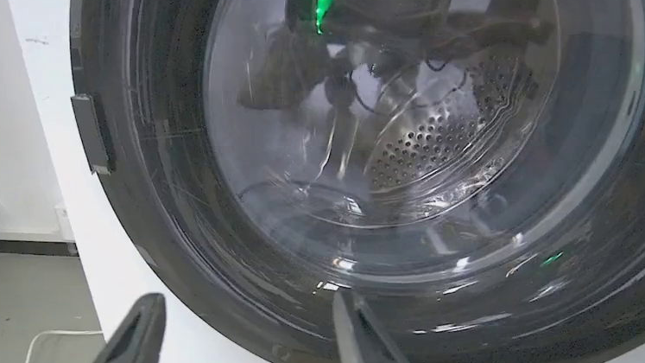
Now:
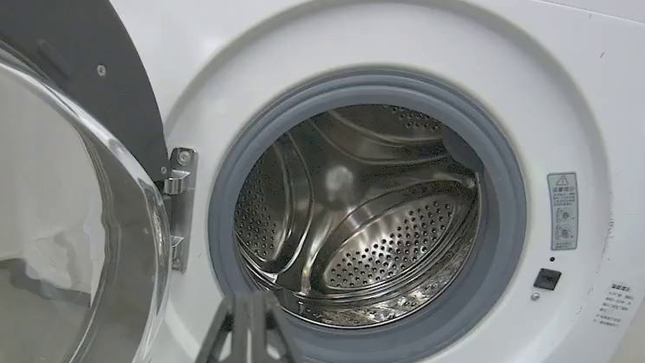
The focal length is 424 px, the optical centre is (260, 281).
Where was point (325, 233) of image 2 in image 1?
[357, 124]
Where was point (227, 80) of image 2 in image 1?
out of view
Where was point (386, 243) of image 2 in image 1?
[434, 121]
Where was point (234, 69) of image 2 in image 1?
out of view
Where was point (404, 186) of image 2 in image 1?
[446, 42]
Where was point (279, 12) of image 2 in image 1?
out of view
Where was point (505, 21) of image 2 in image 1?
out of view
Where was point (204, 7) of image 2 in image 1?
out of view
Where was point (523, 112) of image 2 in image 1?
out of view
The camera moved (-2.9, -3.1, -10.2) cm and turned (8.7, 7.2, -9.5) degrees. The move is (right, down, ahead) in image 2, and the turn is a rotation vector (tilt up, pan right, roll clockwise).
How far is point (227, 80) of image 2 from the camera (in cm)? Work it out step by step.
Match in image 1: out of view, so can't triangulate
Depth ≈ 41.4 cm
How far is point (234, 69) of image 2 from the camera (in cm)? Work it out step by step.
Match in image 1: out of view, so can't triangulate
Depth ≈ 41.0 cm
